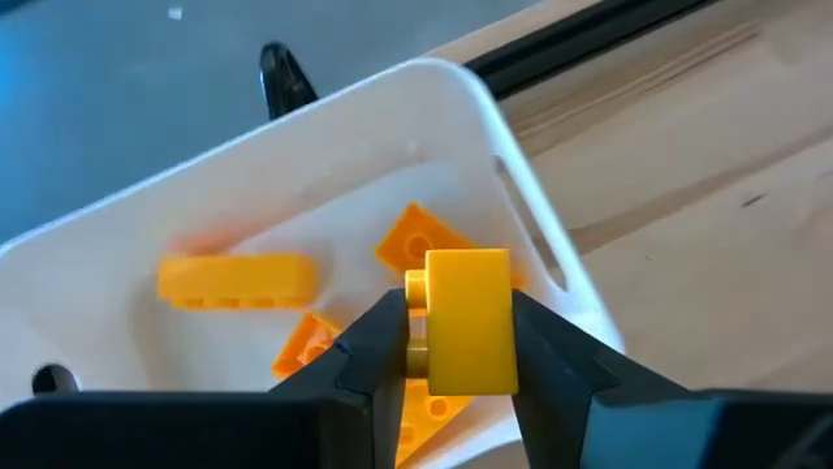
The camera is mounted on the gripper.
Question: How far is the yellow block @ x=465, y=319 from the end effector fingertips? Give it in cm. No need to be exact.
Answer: approx 2 cm

